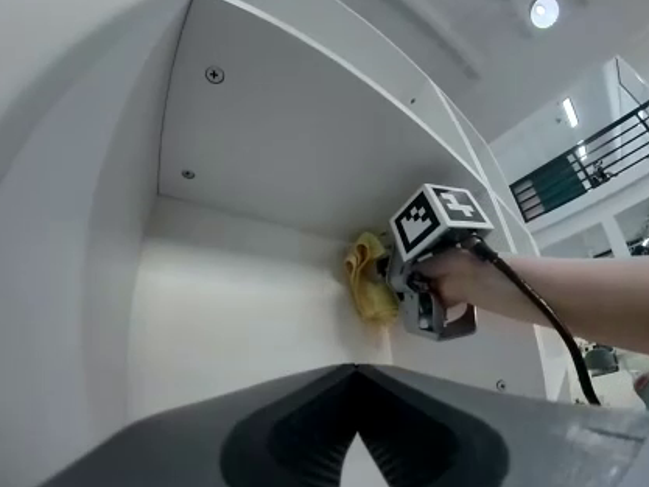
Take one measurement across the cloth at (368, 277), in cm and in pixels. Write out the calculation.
Actual span ≈ 16.0 cm
Opposite edges: (358, 235), (381, 329)
Span in pixels = √((381 − 358)² + (329 − 235)²) = 97 px
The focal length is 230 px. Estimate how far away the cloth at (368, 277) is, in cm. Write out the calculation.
Distance from the camera = focal length × actual span ÷ span in pixels = 230 × 16.0 ÷ 97 = 37.9 cm
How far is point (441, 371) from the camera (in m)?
0.321
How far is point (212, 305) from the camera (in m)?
0.251
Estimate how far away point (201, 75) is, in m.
0.136
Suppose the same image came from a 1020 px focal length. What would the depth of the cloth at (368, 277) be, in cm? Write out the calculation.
Distance from the camera = focal length × actual span ÷ span in pixels = 1020 × 16.0 ÷ 97 = 168.2 cm
